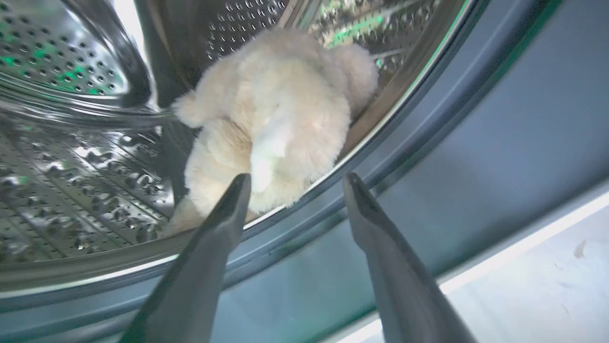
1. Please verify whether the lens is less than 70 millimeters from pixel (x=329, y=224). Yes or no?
no
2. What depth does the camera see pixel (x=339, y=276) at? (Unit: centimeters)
around 14.1 centimeters
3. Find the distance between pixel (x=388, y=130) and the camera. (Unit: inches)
around 6.1 inches
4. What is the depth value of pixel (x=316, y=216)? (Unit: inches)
around 6.6 inches
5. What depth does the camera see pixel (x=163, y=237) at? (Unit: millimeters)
around 178 millimeters
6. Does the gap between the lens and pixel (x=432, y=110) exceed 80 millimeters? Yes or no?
yes
